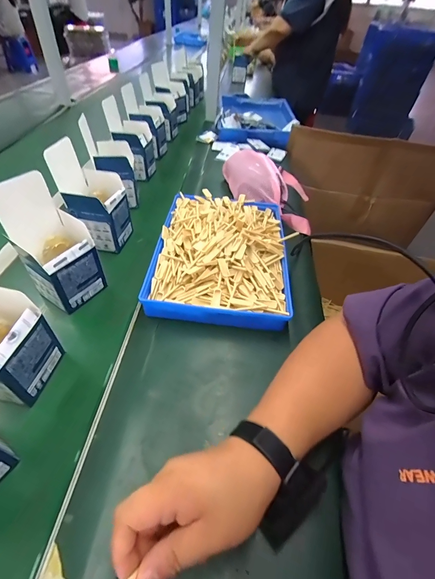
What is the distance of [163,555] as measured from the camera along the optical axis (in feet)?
0.700

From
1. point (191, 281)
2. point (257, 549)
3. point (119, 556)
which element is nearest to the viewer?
point (119, 556)

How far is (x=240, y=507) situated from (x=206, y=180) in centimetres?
74.5

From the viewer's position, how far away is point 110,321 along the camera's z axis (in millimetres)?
553

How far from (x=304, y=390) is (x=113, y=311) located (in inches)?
15.59

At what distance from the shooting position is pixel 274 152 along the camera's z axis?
89.2cm

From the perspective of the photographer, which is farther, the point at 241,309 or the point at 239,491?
the point at 241,309

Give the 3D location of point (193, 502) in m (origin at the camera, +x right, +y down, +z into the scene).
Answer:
(-0.018, 0.161, 0.221)

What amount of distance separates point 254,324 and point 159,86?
106.5 centimetres

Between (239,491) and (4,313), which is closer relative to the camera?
(239,491)

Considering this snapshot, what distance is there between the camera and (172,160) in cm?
115.3

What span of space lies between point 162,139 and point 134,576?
97.1cm

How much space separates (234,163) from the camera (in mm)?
754

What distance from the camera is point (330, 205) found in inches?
42.36

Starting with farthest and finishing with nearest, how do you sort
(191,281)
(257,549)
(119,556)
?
(191,281) > (257,549) > (119,556)

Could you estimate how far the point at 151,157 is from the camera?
2.584 feet

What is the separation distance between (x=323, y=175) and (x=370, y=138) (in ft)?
0.757

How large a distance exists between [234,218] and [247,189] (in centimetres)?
13.6

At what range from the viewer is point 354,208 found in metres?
1.077

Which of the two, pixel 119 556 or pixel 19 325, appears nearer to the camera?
pixel 119 556

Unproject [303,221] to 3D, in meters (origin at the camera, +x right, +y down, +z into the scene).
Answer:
(0.185, -0.147, 0.622)

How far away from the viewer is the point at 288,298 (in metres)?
0.454

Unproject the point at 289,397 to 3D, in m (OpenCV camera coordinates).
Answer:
(0.074, 0.110, 0.297)
